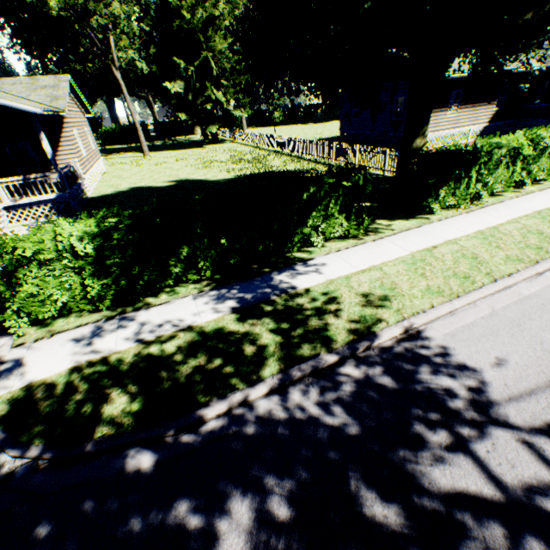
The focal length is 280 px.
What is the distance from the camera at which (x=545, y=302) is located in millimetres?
5586

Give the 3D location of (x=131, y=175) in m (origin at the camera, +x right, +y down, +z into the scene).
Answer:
(-11.48, -7.96, 22.06)

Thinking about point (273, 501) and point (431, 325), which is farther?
point (431, 325)

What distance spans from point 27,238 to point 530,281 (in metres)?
10.8

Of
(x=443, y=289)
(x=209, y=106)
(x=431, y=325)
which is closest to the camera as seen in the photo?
(x=431, y=325)

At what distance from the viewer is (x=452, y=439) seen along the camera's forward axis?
11.7ft

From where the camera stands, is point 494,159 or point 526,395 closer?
point 526,395

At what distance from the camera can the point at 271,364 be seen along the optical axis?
4703 millimetres

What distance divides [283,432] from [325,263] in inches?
181

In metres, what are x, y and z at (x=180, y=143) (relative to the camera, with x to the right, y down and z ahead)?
(-14.63, -20.51, 42.75)

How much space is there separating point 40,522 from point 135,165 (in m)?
29.2

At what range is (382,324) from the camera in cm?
529

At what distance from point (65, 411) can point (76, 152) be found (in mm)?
18320

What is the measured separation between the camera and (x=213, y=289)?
686cm

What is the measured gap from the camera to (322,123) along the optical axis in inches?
2041

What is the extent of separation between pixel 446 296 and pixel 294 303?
10.5ft

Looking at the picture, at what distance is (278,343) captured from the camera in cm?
511

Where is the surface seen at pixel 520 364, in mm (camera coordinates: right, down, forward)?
(3931, 1439, 4406)

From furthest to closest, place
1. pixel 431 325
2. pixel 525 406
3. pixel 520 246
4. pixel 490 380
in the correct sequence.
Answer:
pixel 520 246 → pixel 431 325 → pixel 490 380 → pixel 525 406

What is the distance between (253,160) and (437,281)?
19717 millimetres

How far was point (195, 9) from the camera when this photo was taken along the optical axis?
27453mm

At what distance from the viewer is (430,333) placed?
5156 mm
